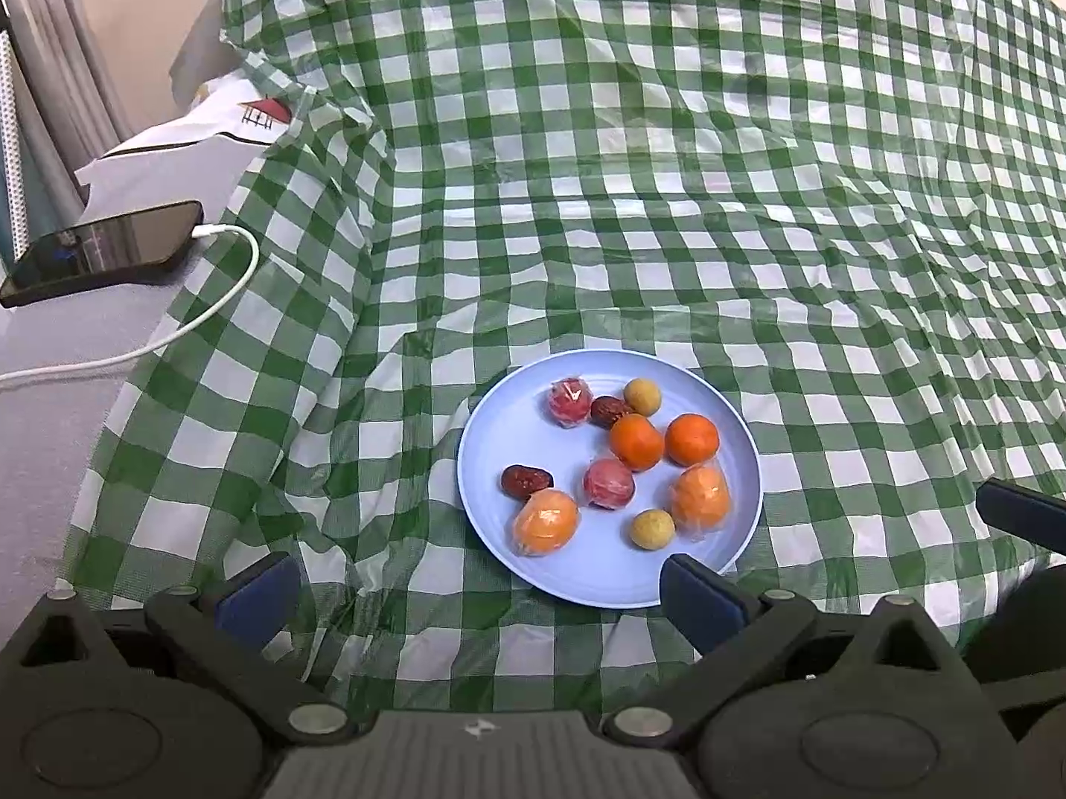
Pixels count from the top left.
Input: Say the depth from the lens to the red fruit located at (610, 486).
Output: ~33.6 cm
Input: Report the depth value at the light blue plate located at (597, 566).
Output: ~32.2 cm
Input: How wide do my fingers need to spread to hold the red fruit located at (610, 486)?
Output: ~3.3 cm
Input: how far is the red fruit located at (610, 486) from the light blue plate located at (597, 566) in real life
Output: ~5.0 cm
